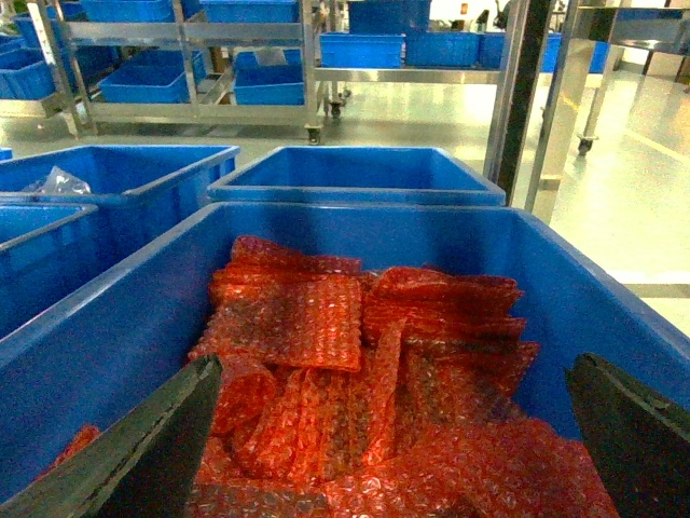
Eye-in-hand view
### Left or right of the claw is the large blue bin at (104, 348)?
left

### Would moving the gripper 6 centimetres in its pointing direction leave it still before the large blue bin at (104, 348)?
yes

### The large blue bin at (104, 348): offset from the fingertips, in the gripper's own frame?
16.6 centimetres to the left / 10.8 centimetres down / 13.0 centimetres forward

